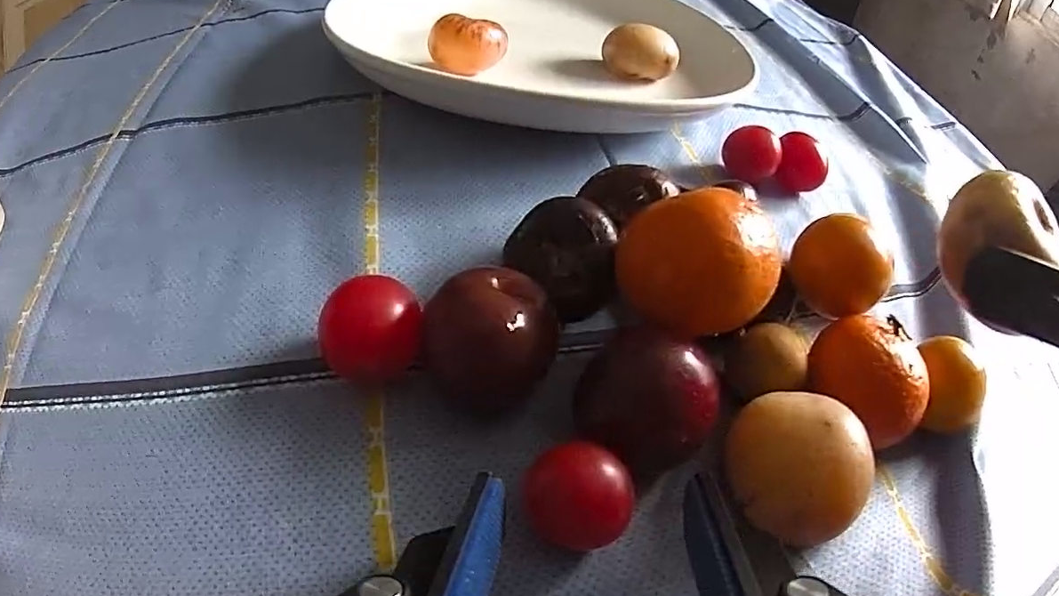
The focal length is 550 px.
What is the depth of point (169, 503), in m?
0.11
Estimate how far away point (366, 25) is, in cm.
25.6
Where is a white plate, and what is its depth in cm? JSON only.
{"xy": [388, 34], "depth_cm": 26.8}
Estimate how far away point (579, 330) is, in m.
0.18
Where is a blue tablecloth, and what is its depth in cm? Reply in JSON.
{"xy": [183, 195], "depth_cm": 17.9}
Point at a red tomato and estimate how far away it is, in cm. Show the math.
Location: (578, 494)
Endpoints: (527, 471), (628, 524)
Span in pixels = √((628 − 527)² + (524 − 471)²) = 114 px
Physical span ≈ 2.7 cm
Distance = focal length × physical span / span in pixels = 550 × 2.7 / 114 = 13.0 cm
